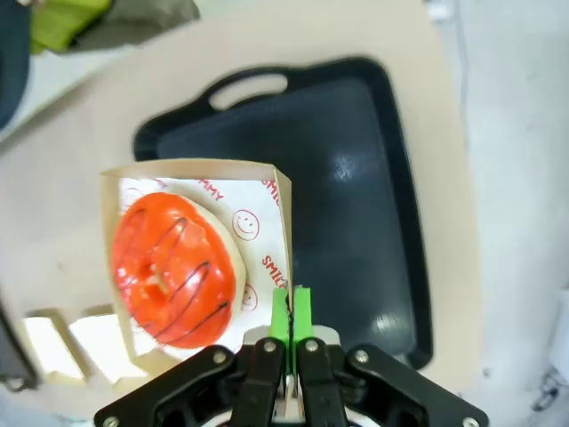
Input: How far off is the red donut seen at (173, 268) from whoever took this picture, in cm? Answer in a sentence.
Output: Looking through the camera, the red donut seen at (173, 268) is about 15.3 cm away.
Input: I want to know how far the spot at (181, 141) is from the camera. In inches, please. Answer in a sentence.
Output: The camera sees the spot at (181, 141) at a depth of 13.7 in.
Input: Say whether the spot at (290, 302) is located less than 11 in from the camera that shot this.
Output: Yes.
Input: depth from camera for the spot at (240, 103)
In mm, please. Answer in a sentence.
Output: The z-distance from the camera to the spot at (240, 103) is 329 mm.
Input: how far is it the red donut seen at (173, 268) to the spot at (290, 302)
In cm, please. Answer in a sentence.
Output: In the real scene, the red donut seen at (173, 268) and the spot at (290, 302) are separated by 6.2 cm, point to point.
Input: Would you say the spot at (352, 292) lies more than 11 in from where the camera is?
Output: Yes.
